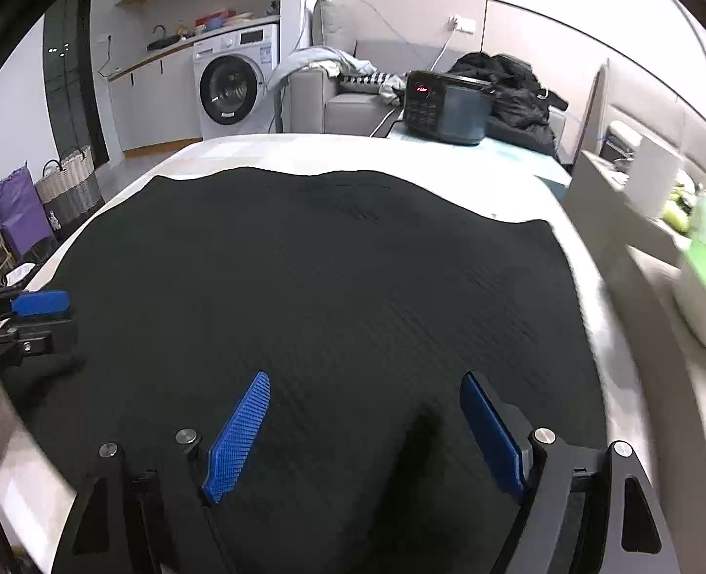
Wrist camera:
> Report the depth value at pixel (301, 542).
Close to 9.4 cm.
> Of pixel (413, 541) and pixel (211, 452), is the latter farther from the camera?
nope
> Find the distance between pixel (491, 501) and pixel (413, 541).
They're about 4.2 cm apart.
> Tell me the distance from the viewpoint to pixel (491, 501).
I'd estimate 10.4 cm.
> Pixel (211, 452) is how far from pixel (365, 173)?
32.0 cm
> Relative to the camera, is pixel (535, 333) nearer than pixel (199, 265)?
yep
